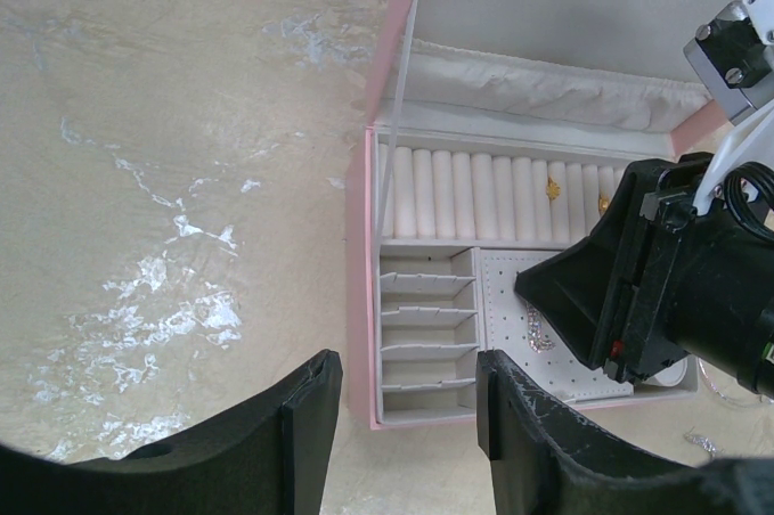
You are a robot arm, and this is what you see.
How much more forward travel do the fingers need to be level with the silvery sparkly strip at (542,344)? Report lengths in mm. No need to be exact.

93mm.

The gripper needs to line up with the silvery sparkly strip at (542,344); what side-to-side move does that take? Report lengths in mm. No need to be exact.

70mm right.

